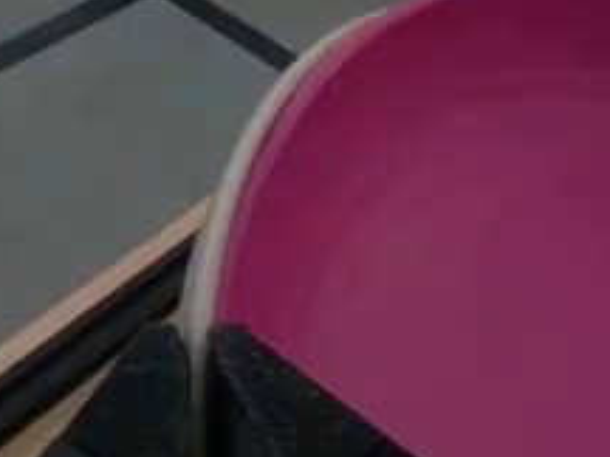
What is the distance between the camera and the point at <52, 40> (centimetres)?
186.2 centimetres
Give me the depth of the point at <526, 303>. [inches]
6.7 inches
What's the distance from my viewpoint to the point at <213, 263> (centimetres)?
11.4 centimetres
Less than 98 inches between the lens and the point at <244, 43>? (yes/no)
yes
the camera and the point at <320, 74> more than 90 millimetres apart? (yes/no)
yes
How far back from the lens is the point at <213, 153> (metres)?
1.715 metres
